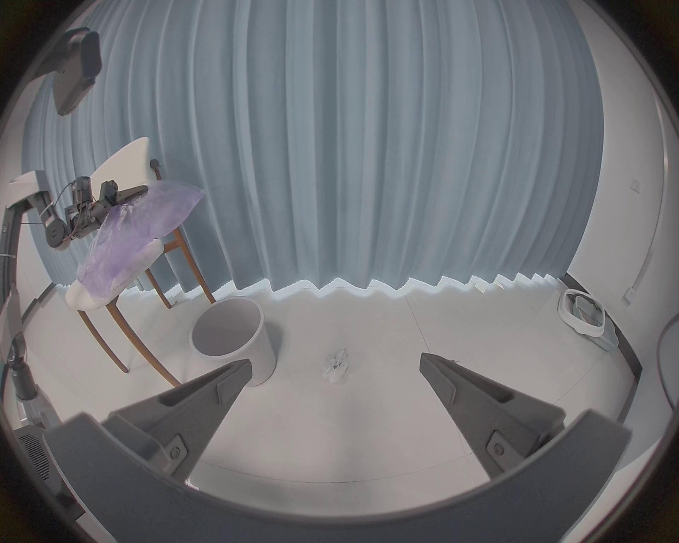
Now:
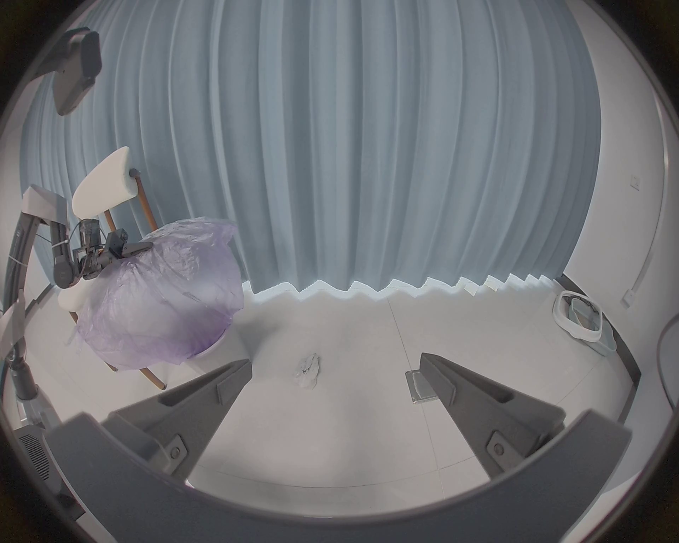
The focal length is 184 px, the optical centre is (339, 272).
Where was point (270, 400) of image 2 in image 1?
[299, 397]
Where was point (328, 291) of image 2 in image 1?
[347, 288]
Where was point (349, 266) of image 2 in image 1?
[370, 265]
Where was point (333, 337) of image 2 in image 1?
[356, 333]
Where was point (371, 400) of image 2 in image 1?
[398, 392]
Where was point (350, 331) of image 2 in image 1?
[372, 327]
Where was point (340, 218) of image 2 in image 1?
[365, 217]
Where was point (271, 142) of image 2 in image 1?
[298, 140]
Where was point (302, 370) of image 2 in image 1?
[333, 366]
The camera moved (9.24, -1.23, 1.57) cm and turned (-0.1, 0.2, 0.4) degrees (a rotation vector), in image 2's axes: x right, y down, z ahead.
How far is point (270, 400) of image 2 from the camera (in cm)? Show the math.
Match in image 1: (299, 397)
Lens distortion: too large to triangulate
Depth by eye ≈ 48.9 cm
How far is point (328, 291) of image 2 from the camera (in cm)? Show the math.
Match in image 1: (347, 288)
Lens distortion: small
Without the rotation = (347, 288) rotated by (0.1, -0.2, -0.4) degrees = (346, 288)
Disparity in x = 346 − 328 = 18 px
Pixels from centre = 346 − 339 = 7 px
Depth = (focal length × move right − pixels from centre × move ahead) ÷ disparity = (184 × 9.24 − 7 × 1.57) ÷ 18 = (1700.16 − 10.99) ÷ 18 = 1689.17 ÷ 18 = 93.8 cm
